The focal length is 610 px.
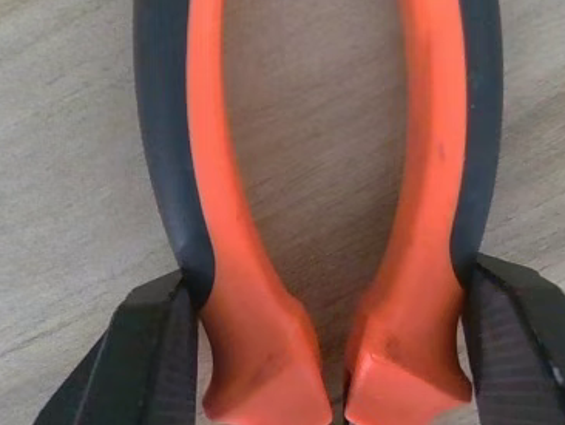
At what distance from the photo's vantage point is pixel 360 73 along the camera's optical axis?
102 millimetres

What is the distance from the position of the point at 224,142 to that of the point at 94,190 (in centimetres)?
3.4

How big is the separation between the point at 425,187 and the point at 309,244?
2.6 centimetres

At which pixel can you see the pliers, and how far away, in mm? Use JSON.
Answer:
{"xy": [428, 166], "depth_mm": 87}

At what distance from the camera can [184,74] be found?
83 millimetres

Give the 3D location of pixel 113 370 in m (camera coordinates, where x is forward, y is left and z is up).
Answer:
(0.070, 0.020, -0.018)

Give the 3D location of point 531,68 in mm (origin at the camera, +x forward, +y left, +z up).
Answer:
(104, -42, 24)

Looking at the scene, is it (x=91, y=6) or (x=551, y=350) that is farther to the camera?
(x=91, y=6)

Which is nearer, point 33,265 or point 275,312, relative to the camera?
point 275,312

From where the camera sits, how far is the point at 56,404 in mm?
69

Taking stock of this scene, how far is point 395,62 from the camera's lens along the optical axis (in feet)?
0.335

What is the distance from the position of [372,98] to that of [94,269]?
58 millimetres

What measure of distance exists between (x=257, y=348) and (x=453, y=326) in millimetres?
30

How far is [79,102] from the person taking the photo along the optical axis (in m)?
0.106

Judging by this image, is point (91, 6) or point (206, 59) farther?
point (91, 6)

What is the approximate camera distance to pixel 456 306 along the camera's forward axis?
0.295 ft

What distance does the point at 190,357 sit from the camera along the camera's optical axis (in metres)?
0.088

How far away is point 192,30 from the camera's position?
0.271ft
